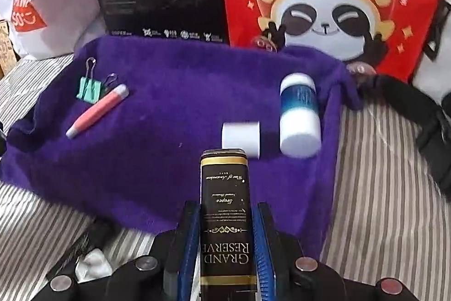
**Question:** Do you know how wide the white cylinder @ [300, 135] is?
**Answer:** About 3.2 cm

